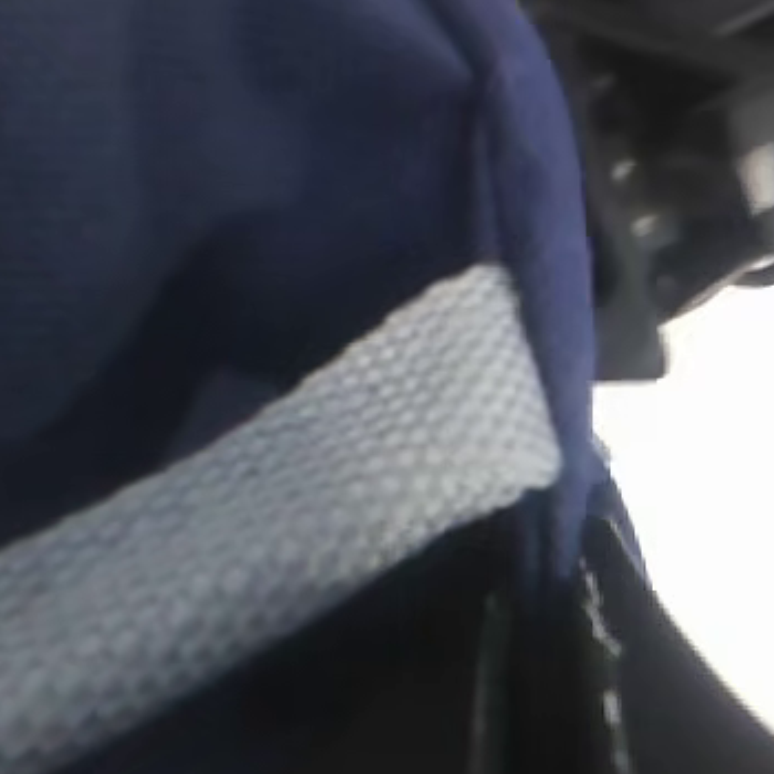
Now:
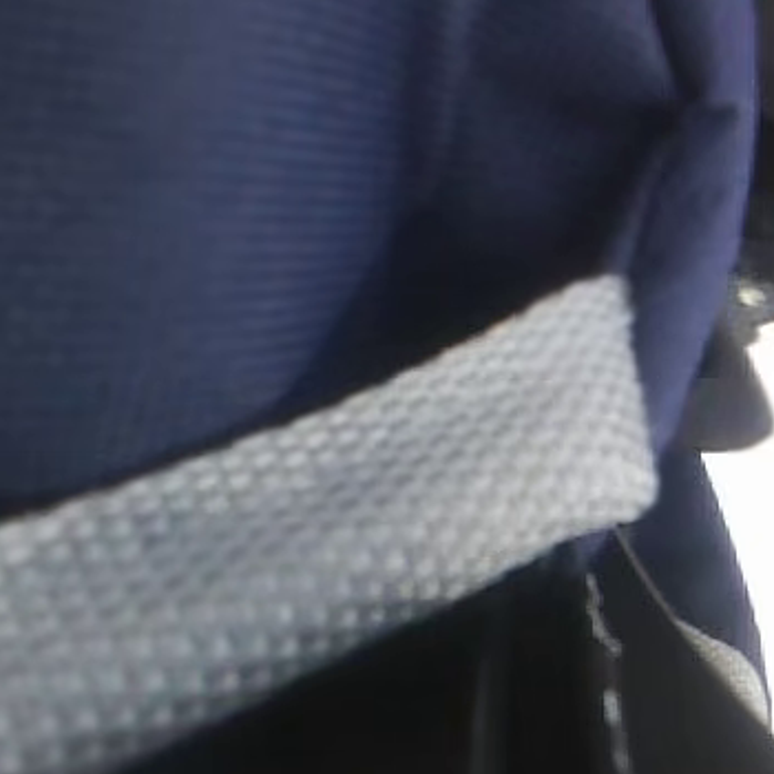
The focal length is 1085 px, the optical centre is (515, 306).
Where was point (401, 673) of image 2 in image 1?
on the gripper
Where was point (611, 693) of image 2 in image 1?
on the gripper
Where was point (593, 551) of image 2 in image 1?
on the gripper
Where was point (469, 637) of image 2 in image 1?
on the gripper
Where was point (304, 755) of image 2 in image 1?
on the gripper
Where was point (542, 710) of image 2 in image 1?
on the gripper
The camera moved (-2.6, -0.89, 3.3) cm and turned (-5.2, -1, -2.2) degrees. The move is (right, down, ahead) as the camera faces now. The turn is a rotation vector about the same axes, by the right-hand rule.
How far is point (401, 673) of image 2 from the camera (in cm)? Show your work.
In image 1: it moves with the camera, so can't triangulate
Depth: about 8.4 cm
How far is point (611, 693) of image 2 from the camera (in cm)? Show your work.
In image 1: it moves with the camera, so can't triangulate
Depth: about 8.1 cm
